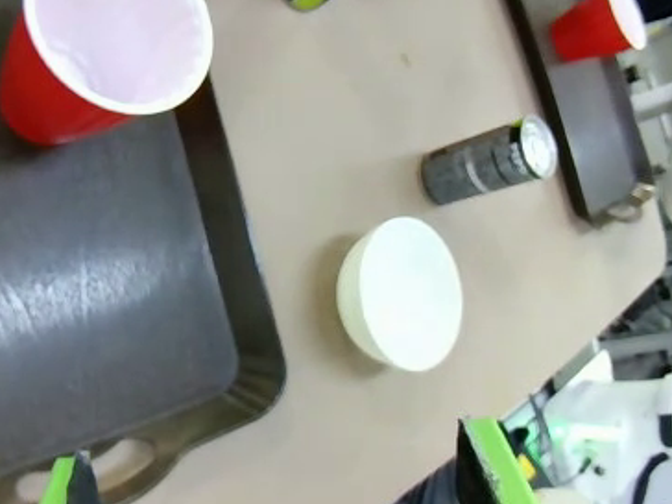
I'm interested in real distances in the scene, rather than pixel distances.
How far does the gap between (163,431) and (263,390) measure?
0.231ft

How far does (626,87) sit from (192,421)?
2.986ft

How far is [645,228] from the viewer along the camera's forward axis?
0.997 m

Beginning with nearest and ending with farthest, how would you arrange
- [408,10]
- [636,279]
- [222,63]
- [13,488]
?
[13,488], [222,63], [408,10], [636,279]

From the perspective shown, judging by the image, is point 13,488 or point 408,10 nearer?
point 13,488

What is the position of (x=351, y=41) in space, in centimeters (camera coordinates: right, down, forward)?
(1.7, -19.1, 59.1)

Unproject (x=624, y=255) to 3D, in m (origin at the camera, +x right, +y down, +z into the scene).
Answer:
(0.422, 0.011, 0.920)

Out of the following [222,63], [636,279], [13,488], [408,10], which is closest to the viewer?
[13,488]

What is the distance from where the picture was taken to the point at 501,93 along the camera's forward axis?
2.452ft

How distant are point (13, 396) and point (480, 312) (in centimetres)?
44.8

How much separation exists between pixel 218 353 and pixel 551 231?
48.1 cm

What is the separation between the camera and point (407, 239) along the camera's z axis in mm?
524

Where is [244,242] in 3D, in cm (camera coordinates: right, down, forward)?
(-5.9, -0.6, 43.2)

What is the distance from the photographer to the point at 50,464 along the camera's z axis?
346mm

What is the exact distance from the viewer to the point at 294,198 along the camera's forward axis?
517 mm

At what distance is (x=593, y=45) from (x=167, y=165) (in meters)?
0.631

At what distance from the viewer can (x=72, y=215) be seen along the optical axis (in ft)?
1.242

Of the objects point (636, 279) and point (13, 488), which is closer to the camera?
point (13, 488)

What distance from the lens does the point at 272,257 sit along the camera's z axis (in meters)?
0.485

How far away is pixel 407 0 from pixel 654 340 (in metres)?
2.363

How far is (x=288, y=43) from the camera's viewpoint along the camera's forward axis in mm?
535

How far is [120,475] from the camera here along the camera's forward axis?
0.373 m

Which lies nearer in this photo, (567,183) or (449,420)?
(449,420)
